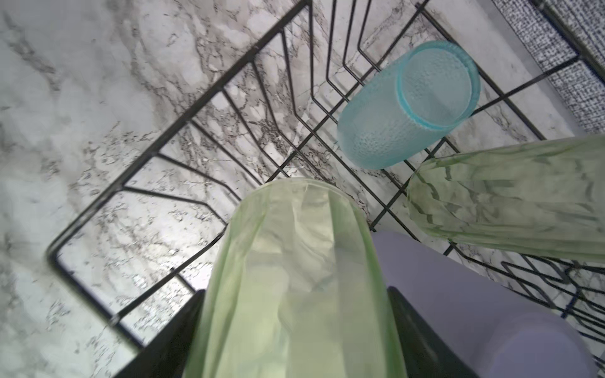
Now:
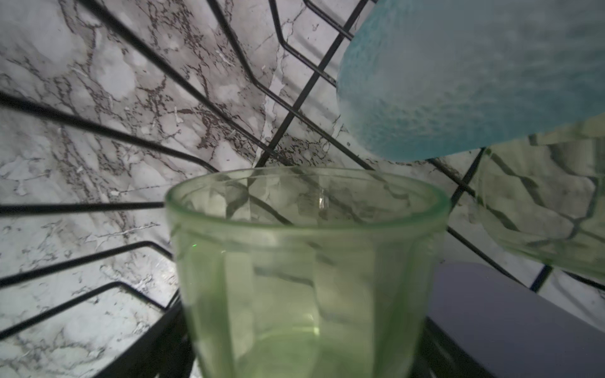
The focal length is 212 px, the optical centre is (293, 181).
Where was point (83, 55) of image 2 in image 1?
[206, 84]
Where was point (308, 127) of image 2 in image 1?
[319, 143]
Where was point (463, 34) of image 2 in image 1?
[375, 114]
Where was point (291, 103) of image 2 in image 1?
[312, 128]
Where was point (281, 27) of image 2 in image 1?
[313, 87]
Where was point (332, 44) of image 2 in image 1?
[338, 102]
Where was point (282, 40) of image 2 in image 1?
[312, 94]
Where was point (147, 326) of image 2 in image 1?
[206, 241]
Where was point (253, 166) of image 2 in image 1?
[284, 159]
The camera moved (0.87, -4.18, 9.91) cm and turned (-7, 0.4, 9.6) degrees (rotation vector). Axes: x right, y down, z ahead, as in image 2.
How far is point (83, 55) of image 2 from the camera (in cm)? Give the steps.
Same point in image 1: (206, 84)
Lens distortion: small, but non-square pixels can throw off triangulation
Depth ≈ 13.0 cm
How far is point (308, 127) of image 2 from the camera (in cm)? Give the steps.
Same point in image 1: (319, 143)
Lens distortion: small
Without the rotation = (319, 143) rotated by (7, -0.4, -9.6) degrees = (309, 112)
Shift in y = 112 − 127 = -15 px
Pixels from centre = 112 − 181 = -69 px
Depth = (focal length × move down − pixels from centre × move ahead) ÷ shift = (212 × (-4.18) − (-69) × 9.91) ÷ (-15) = (-886.16 − (-683.79)) ÷ (-15) = -202.37 ÷ (-15) = 13.5 cm
